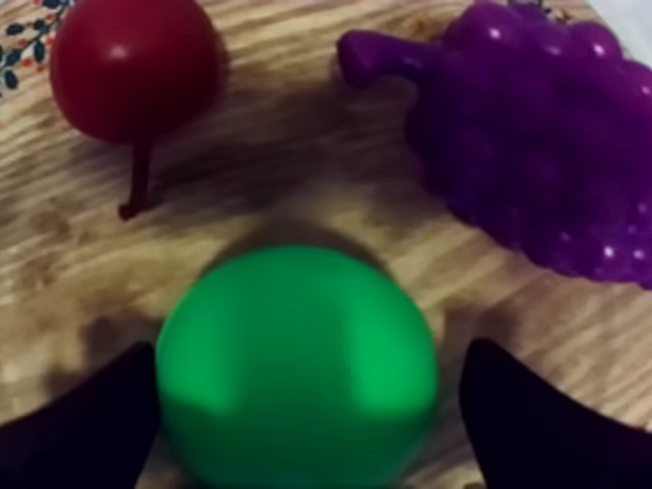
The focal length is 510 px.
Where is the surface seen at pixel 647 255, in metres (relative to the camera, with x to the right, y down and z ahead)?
(0.090, 0.003, 0.121)

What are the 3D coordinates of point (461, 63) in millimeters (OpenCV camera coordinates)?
(33, -44, 114)

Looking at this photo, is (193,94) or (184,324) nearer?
(184,324)

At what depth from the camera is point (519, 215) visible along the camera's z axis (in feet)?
0.396

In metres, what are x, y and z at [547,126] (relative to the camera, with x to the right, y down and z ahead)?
(0.052, -0.028, 0.109)

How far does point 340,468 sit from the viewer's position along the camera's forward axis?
9.9 cm

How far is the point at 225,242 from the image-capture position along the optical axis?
0.477ft

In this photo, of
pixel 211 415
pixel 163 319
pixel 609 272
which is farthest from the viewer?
pixel 163 319

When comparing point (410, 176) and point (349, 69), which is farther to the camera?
point (410, 176)

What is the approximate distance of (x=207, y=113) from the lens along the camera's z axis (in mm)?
145

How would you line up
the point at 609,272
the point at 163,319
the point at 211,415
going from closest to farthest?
the point at 211,415 < the point at 609,272 < the point at 163,319

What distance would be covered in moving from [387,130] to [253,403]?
92 millimetres

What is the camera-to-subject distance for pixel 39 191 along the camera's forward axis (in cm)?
13.9

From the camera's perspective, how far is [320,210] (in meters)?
0.149

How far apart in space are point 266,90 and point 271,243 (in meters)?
0.046

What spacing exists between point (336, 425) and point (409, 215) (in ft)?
0.243

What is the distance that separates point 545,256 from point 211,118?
0.103 metres

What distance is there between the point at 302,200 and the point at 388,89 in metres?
0.044

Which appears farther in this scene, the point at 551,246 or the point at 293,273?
the point at 551,246

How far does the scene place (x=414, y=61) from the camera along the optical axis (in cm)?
11.9

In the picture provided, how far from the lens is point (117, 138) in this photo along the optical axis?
12.0cm

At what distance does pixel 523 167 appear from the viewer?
0.113m

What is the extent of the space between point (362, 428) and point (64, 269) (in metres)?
0.101
